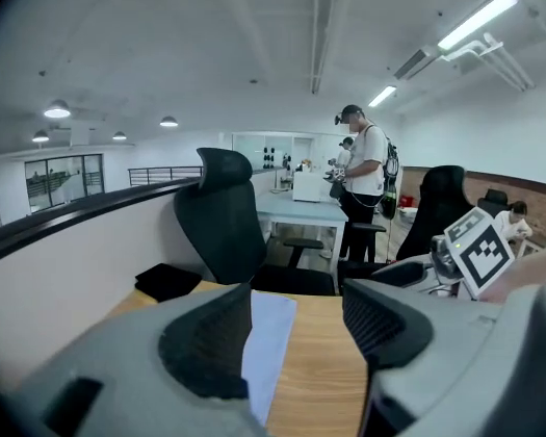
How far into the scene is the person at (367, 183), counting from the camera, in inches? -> 48 inches
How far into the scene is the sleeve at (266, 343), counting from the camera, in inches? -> 11 inches
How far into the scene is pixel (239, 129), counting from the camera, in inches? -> 175 inches
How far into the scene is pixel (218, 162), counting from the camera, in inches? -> 23 inches
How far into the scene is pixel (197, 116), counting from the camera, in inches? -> 169 inches
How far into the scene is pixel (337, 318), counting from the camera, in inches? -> 12 inches
